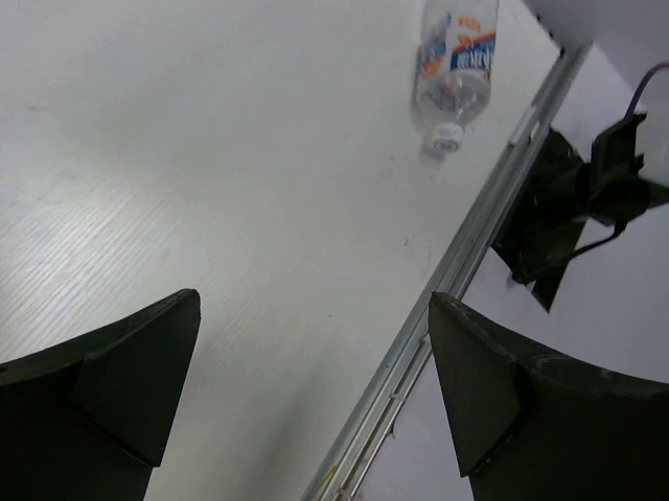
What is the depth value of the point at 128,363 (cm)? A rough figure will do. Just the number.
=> 10
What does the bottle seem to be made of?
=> It seems to be made of clear plastic.
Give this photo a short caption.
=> Gripper above a white table with a bottle
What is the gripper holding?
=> Nothing
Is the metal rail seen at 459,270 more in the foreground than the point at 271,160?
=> No.
